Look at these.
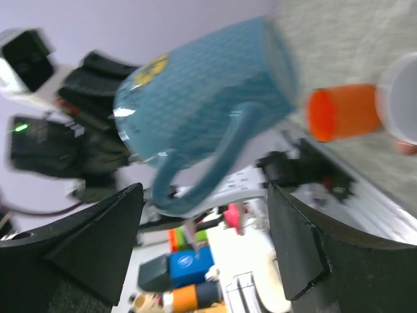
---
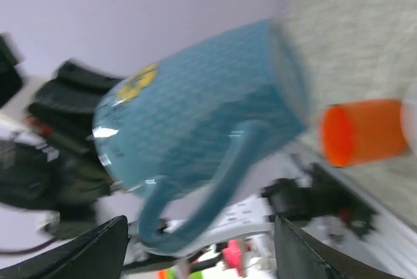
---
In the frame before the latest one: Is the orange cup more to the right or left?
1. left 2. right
2. right
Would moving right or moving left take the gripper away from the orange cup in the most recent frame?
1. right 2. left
2. left
